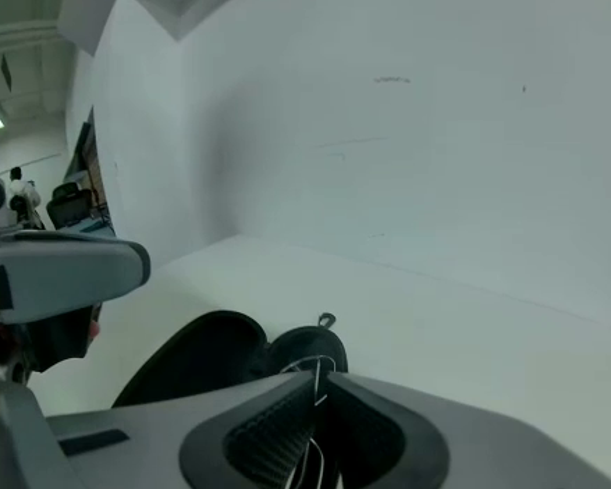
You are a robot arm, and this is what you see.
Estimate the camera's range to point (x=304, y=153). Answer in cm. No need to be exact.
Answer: About 35 centimetres
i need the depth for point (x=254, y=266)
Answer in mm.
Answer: About 370 millimetres
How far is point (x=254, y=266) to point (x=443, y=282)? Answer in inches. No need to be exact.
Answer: About 12 inches
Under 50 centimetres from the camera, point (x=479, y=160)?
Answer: Yes
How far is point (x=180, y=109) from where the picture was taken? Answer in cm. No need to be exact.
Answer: About 50 centimetres
